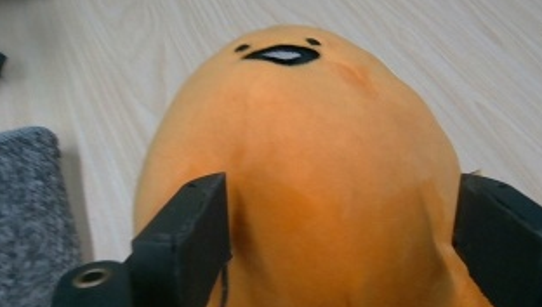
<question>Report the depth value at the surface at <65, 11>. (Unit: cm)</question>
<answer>31.2</answer>
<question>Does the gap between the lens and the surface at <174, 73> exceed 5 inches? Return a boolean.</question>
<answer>True</answer>
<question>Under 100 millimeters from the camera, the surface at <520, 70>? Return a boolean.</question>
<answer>False</answer>
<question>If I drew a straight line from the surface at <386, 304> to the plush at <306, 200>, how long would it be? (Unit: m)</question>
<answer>0.031</answer>
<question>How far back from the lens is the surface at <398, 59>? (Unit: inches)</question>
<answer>10.5</answer>
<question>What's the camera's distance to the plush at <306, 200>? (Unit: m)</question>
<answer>0.086</answer>
